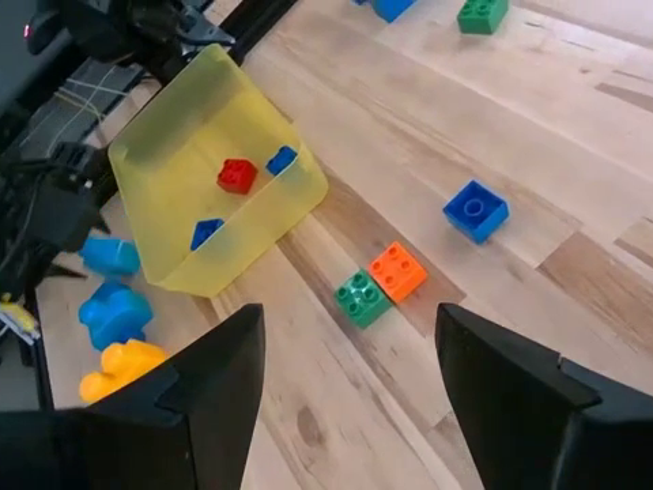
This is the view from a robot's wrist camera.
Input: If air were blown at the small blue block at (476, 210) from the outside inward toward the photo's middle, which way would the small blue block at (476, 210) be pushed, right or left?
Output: left
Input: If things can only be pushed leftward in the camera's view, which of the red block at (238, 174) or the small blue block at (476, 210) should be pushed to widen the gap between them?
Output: the red block
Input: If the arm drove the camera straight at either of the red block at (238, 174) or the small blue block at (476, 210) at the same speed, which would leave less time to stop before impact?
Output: the small blue block
